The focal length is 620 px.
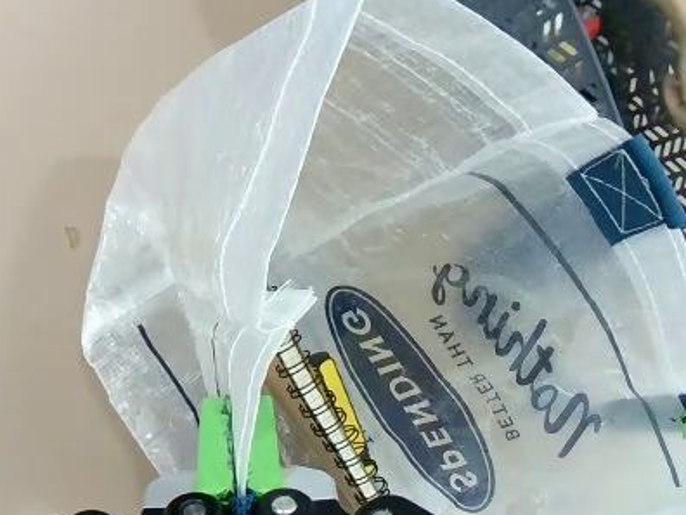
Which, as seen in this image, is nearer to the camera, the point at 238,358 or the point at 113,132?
the point at 238,358

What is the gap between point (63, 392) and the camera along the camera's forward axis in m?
0.306

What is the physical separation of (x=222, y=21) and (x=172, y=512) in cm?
36.1

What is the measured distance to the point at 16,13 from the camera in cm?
32.6

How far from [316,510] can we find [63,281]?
25.8 cm

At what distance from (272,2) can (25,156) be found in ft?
0.672

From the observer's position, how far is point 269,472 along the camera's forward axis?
0.393ft

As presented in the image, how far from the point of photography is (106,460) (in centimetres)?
31.0

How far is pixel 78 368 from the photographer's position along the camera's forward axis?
0.313 metres

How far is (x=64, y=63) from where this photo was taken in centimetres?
33.7

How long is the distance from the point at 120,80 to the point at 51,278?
0.128 metres

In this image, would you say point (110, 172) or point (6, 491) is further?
point (110, 172)

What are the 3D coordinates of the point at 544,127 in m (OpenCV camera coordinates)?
(0.065, -0.042, 0.193)

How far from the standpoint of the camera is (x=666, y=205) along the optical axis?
190mm

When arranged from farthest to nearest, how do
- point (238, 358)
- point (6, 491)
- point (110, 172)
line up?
1. point (110, 172)
2. point (6, 491)
3. point (238, 358)

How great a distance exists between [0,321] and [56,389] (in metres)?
0.047

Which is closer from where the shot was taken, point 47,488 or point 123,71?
point 47,488

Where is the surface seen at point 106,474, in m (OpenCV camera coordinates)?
(-0.128, 0.118, 0.309)

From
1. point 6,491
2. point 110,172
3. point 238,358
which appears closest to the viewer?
point 238,358

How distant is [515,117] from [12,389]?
0.901 feet

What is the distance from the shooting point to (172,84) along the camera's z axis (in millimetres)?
370

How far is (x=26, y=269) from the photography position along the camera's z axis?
30.8 centimetres

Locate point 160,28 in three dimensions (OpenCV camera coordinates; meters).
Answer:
(-0.114, -0.149, 0.372)
